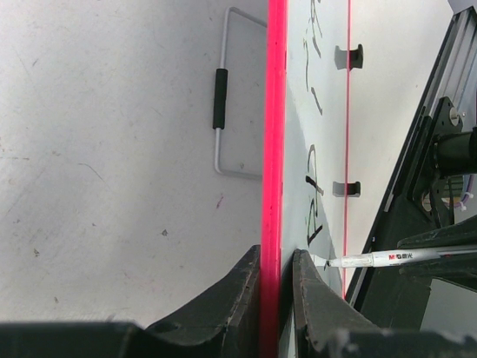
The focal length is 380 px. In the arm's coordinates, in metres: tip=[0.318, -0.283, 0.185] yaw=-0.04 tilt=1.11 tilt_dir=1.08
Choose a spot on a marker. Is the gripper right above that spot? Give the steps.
Marker: at (387, 258)
Where the gripper would land: (133, 245)
Error right in the image: about 0.115 m
Error up in the image: about -0.006 m
Image right, in the arm's axes = (cos(yaw), sin(yaw)) = (cos(-0.04), sin(-0.04)) = (0.999, -0.040)
Image up, in the arm's axes = (-sin(yaw), cos(yaw)) = (0.040, 0.999)
Move = error right * image right + error up * image up = 0.115 * (0.999, -0.040) + (-0.006) * (0.040, 0.999) = (0.115, -0.011) m
Target = tip + move = (0.318, -0.283) + (0.115, -0.011) = (0.433, -0.294) m
Length of the move = sqrt(0.115^2 + (-0.011)^2) = 0.116 m
Lined up (within 0.02 m)? 0.116 >= 0.02, so no
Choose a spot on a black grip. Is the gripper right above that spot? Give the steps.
Black grip: at (221, 77)
Where the gripper would land: (133, 245)
Error right in the image: about 0.069 m
Error up in the image: about 0.148 m
Image right, in the arm's axes = (cos(yaw), sin(yaw)) = (cos(-0.04), sin(-0.04)) = (0.999, -0.040)
Image up, in the arm's axes = (-sin(yaw), cos(yaw)) = (0.040, 0.999)
Move = error right * image right + error up * image up = 0.069 * (0.999, -0.040) + 0.148 * (0.040, 0.999) = (0.075, 0.145) m
Target = tip + move = (0.318, -0.283) + (0.075, 0.145) = (0.393, -0.138) m
Length of the move = sqrt(0.075^2 + 0.145^2) = 0.163 m
Lined up (within 0.02 m)? 0.163 >= 0.02, so no
